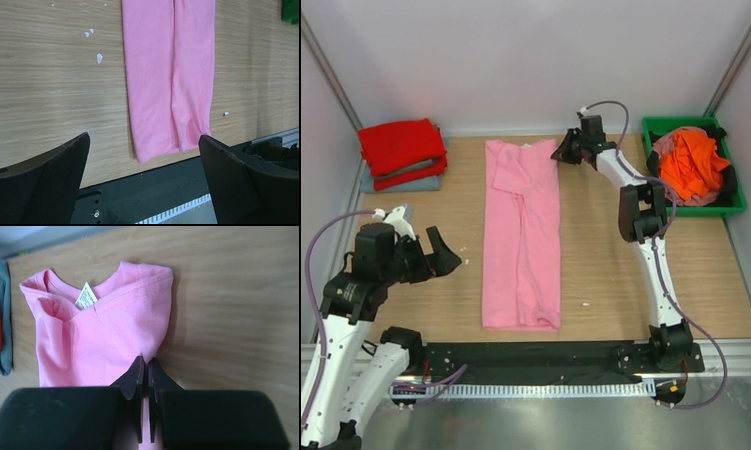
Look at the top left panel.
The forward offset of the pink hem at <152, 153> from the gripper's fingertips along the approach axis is 4 inches.
